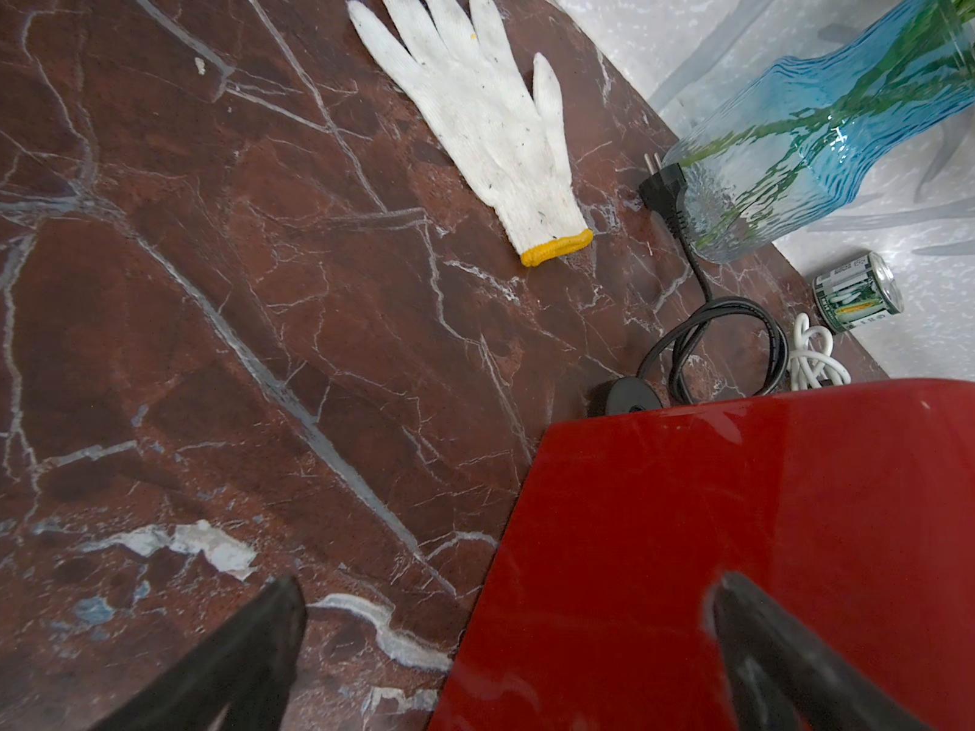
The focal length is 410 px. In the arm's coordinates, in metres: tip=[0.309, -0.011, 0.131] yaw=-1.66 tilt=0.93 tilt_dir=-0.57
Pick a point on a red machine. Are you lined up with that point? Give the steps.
Red machine: pixel (897, 504)
Spot straight below the gripper: (373, 552)
Offset right in the picture ≈ 0.099 m
Offset up in the picture ≈ 0.019 m
Picture right, in the arm's axes = (cos(yaw), sin(yaw)) = (cos(-1.66), sin(-1.66)) = (-0.089, -0.996)
Picture up, in the arm's axes = (-sin(yaw), cos(yaw)) = (0.996, -0.089)
Move = offset right · picture right + offset up · picture up = 0.099 · (-0.089, -0.996) + 0.019 · (0.996, -0.089) = (0.010, -0.100) m
New position = tip + move = (0.309, -0.011) + (0.010, -0.100) = (0.319, -0.111) m
Length of the move = √(0.010² + (-0.100)²) = 0.100 m
Lined up (within 0.02 m)? 0.100 ≥ 0.02, so no
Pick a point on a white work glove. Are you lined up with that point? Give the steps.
White work glove: pixel (499, 130)
Spot straight below the gripper: (373, 552)
Offset right in the picture ≈ 0.057 m
Offset up in the picture ≈ 0.255 m
Picture right, in the arm's axes = (cos(yaw), sin(yaw)) = (cos(-1.66), sin(-1.66)) = (-0.089, -0.996)
Picture up, in the arm's axes = (-sin(yaw), cos(yaw)) = (0.996, -0.089)
Move = offset right · picture right + offset up · picture up = 0.057 · (-0.089, -0.996) + 0.255 · (0.996, -0.089) = (0.249, -0.079) m
New position = tip + move = (0.309, -0.011) + (0.249, -0.079) = (0.558, -0.090) m
Length of the move = √(0.249² + (-0.079)²) = 0.261 m
Lined up (within 0.02 m)? 0.261 ≥ 0.02, so no
